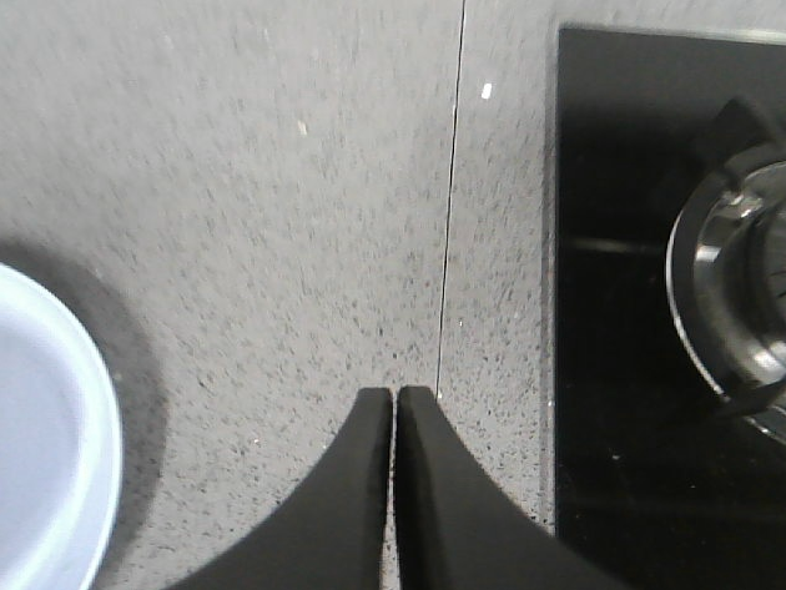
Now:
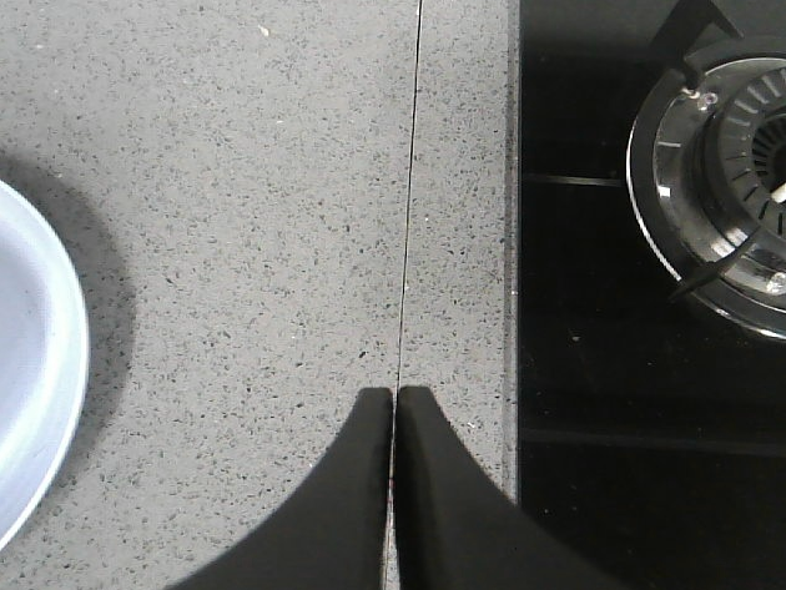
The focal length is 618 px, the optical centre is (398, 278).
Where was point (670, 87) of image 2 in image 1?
[711, 191]
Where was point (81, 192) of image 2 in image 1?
[119, 291]
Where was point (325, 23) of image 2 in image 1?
[361, 119]
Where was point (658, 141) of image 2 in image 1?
[699, 246]
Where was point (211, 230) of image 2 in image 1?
[245, 332]
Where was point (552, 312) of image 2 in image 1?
[589, 426]
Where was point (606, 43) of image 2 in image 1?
[644, 141]
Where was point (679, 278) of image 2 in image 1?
[721, 392]
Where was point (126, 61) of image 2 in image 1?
[166, 158]
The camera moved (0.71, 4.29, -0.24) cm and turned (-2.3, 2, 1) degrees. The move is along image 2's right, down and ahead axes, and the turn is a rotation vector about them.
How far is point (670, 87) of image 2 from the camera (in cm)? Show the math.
Match in image 1: (711, 191)
Lens distortion: small
Corrected for the turn = (711, 191) rotated by (2.3, -2, -1) degrees = (685, 162)
Shift in y = 162 − 87 = 75 px
Pixels from centre = 162 − 278 = -116 px
Depth = (focal length × move down − pixels from centre × move ahead) / shift = (618 × 4.29 − (-116) × (-0.24)) / 75 = (2651.22 − 27.84) / 75 = 2623.38 / 75 = 35.0 cm
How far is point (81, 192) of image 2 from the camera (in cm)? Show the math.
Match in image 1: (119, 291)
Lens distortion: small
Corrected for the turn = (119, 291) rotated by (2.3, -2, -1) degrees = (93, 271)
Shift in y = 271 − 192 = 79 px
Pixels from centre = 271 − 278 = -7 px
Depth = (focal length × move down − pixels from centre × move ahead) / shift = (618 × 4.29 − (-7) × (-0.24)) / 79 = (2651.22 − 1.68) / 79 = 2649.54 / 79 = 33.5 cm
